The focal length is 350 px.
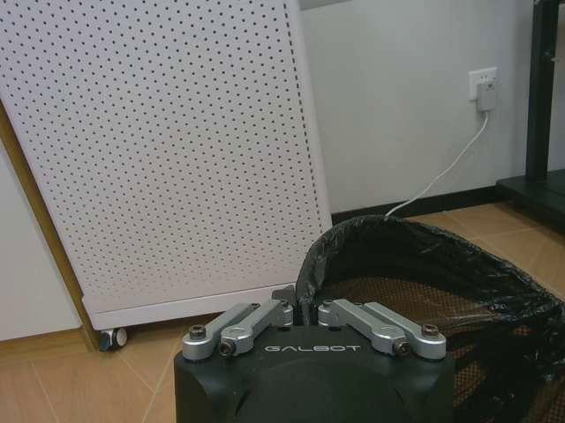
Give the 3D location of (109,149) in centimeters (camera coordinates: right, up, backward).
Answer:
(-32.0, 12.4, -63.4)

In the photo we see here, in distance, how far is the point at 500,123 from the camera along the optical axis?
3.603ft

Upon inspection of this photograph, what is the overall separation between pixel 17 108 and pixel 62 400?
54.7cm

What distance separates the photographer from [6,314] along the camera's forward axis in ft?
2.42

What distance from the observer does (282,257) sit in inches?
27.80

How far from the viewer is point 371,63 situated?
1038mm

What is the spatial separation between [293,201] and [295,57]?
0.25 m

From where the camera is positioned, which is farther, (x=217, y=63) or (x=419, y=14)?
(x=419, y=14)

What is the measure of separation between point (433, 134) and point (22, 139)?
3.527 feet

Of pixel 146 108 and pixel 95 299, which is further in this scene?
pixel 95 299

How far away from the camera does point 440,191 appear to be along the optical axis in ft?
3.85

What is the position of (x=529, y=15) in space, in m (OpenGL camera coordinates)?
(0.709, 0.585, -1.000)

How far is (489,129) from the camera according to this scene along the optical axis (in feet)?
3.62

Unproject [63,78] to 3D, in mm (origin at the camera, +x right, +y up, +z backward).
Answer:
(-382, 239, -595)

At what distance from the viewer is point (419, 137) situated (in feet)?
3.65

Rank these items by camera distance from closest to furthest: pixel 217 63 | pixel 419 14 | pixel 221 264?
1. pixel 217 63
2. pixel 221 264
3. pixel 419 14

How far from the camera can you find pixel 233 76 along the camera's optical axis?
0.59m

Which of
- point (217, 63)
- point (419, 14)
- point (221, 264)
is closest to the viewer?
point (217, 63)

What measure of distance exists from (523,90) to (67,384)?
56.56 inches

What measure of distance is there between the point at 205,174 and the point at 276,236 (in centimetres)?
18.3

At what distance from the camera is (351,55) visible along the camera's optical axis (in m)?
1.03

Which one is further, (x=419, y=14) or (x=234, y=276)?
(x=419, y=14)

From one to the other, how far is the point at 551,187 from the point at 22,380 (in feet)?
4.62
